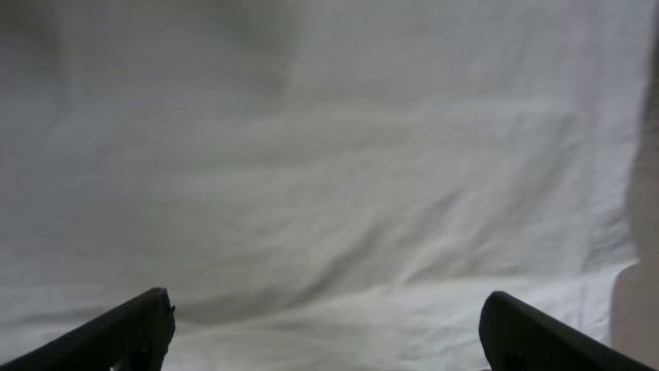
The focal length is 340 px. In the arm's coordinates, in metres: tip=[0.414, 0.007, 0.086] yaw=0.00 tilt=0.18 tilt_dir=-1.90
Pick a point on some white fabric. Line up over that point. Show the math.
White fabric: at (335, 164)
Where the gripper would land: (338, 146)
Error right in the picture ≈ -0.002 m
Error up in the picture ≈ -0.011 m
Picture right, in the arm's axes = (cos(yaw), sin(yaw)) = (cos(0.00), sin(0.00)) = (1.000, 0.000)
Picture up, in the arm's axes = (-sin(yaw), cos(yaw)) = (0.000, 1.000)
Move = error right × picture right + error up × picture up = -0.002 × (1.000, 0.000) + (-0.011) × (0.000, 1.000) = (-0.002, -0.011) m
Target = tip + move = (0.414, 0.007) + (-0.002, -0.011) = (0.412, -0.004) m
Distance to move = √((-0.002)² + (-0.011)²) = 0.011 m
Already lined up (within 0.02 m)? 0.011 < 0.02, so yes
